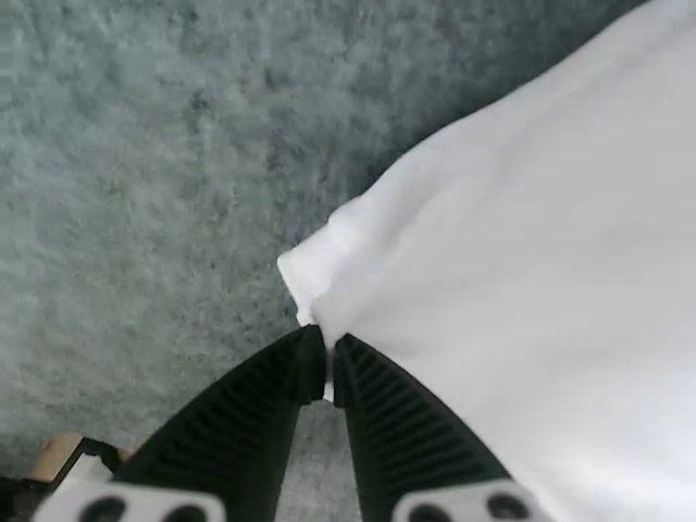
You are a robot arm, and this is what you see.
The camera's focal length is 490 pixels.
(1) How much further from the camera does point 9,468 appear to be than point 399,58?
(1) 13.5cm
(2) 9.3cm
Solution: 1
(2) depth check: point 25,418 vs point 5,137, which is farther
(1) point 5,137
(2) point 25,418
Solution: 2
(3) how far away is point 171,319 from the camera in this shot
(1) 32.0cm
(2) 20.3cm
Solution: 2
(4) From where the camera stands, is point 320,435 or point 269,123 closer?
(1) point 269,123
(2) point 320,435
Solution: 1
